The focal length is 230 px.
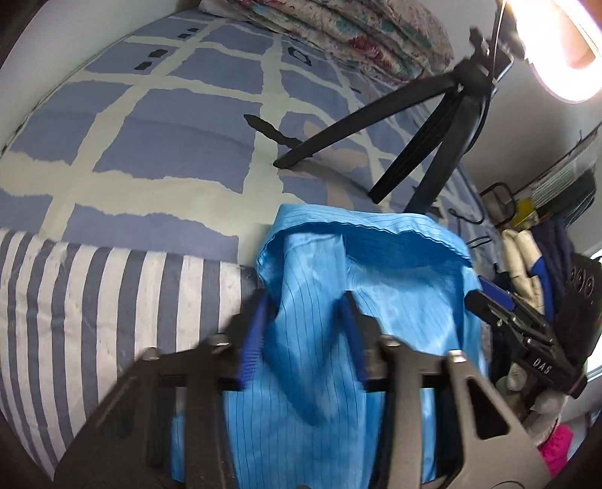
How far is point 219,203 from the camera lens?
127mm

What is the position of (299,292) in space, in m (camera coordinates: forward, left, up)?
(0.108, 0.002, -0.026)

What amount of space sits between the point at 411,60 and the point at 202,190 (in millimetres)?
739

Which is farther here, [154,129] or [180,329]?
[154,129]

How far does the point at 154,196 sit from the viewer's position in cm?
10.7

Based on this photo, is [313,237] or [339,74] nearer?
[313,237]

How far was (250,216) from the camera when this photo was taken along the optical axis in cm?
13.3

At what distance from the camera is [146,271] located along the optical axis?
0.088 m

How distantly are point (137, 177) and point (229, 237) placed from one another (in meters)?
0.070

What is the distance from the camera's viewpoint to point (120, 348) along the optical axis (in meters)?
0.068

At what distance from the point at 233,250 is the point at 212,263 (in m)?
0.014

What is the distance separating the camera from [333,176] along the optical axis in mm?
201

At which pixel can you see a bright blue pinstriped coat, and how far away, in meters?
[361,285], 0.137 meters

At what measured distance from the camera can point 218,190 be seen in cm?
13.2

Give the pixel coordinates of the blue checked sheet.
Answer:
[169, 124]

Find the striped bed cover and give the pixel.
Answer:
(94,301)

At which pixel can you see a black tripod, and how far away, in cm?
[421,150], 16.7 cm

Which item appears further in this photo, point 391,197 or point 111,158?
point 391,197

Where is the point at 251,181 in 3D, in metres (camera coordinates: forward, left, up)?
(0.149, 0.035, 0.038)

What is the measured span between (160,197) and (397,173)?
0.191 metres

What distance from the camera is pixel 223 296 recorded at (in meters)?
0.104
